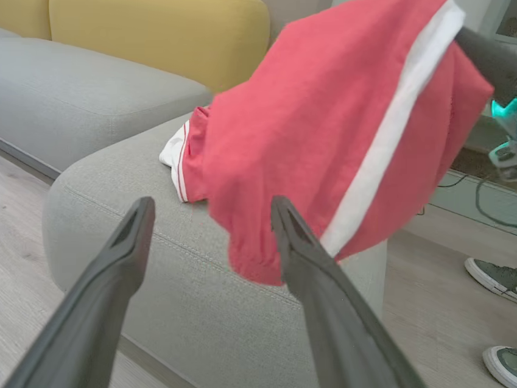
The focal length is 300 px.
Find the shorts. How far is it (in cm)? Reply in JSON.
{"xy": [320, 125], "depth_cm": 16.5}
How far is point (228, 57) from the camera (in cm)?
115.8
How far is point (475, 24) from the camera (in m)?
1.089
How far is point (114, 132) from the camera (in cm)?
79.1
